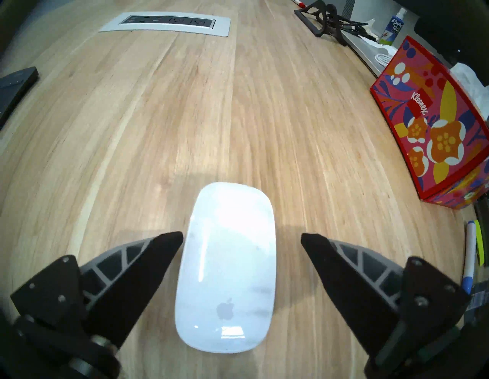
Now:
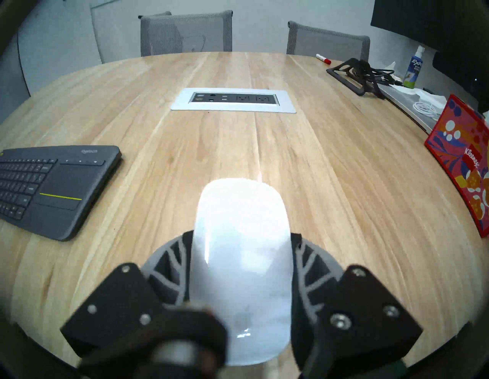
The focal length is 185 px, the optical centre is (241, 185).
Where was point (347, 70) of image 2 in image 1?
[316, 15]
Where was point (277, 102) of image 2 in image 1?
[212, 25]
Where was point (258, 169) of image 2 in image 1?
[147, 80]
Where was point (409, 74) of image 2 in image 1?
[386, 33]
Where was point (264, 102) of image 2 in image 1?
[198, 25]
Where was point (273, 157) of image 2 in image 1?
[171, 71]
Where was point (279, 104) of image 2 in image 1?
[213, 28]
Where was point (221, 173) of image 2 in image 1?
[108, 82]
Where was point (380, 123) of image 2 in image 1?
[324, 62]
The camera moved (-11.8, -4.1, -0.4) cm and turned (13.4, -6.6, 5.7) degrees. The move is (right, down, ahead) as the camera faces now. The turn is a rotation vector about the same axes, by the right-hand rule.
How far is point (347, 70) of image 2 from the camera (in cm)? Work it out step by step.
Match in image 1: (316, 15)
Lens distortion: too large to triangulate
Depth ~ 59.0 cm
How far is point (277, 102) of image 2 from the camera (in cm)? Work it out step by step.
Match in image 1: (212, 25)
Lens distortion: too large to triangulate
Depth ~ 38.8 cm
